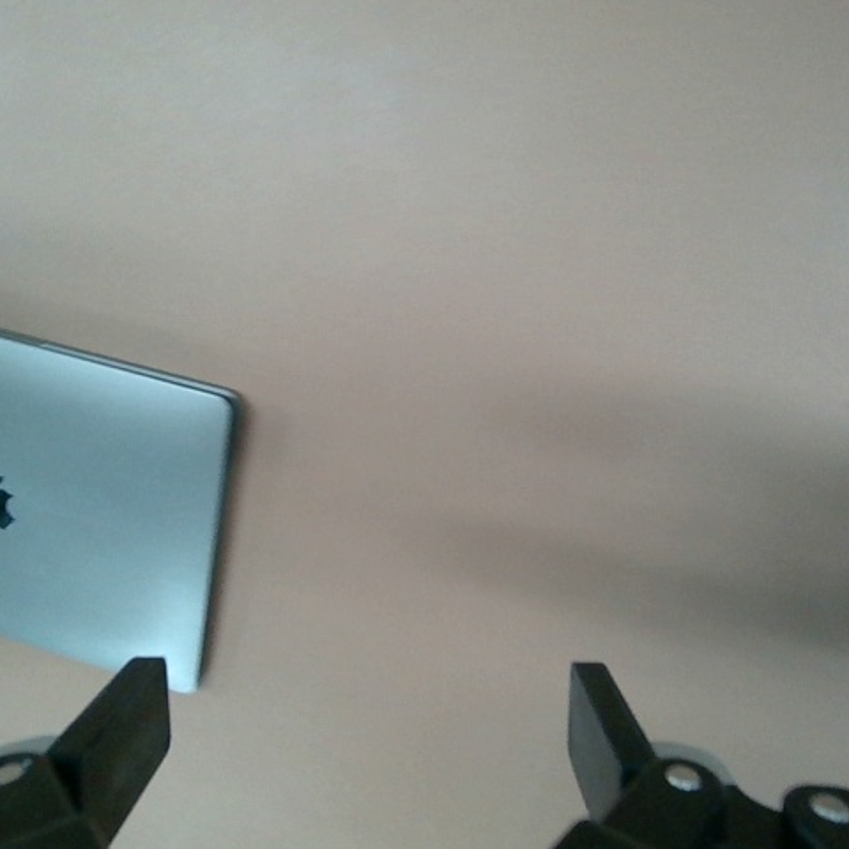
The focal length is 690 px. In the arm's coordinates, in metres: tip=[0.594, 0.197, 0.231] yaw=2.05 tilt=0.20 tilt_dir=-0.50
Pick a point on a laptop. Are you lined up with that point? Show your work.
Laptop: pixel (39, 481)
Spot straight below the gripper: (464, 441)
Offset right in the image ≈ -0.264 m
Offset up in the image ≈ -0.032 m
Image right, in the arm's axes = (cos(yaw), sin(yaw)) = (cos(2.05), sin(2.05)) = (-0.461, 0.887)
Image up, in the arm's axes = (-sin(yaw), cos(yaw)) = (-0.887, -0.461)
Move = offset right * image right + offset up * image up = -0.264 * (-0.461, 0.887) + (-0.032) * (-0.887, -0.461) = (0.150, -0.219) m
Target = tip + move = (0.594, 0.197) + (0.150, -0.219) = (0.744, -0.022) m
Distance to move = sqrt(0.150^2 + (-0.219)^2) = 0.265 m
Lined up (within 0.02 m)? 0.265 >= 0.02, so no
